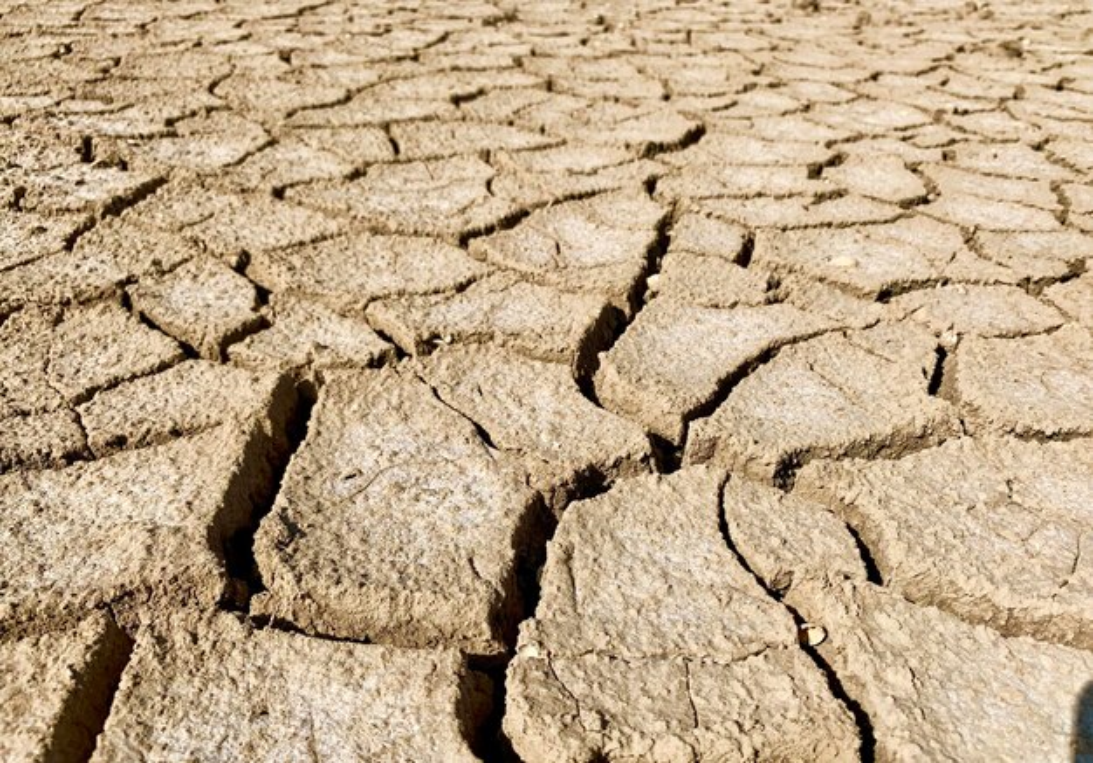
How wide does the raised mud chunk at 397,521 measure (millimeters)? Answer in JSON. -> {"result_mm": 200}
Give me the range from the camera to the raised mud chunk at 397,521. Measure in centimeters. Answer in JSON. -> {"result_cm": 102.1}
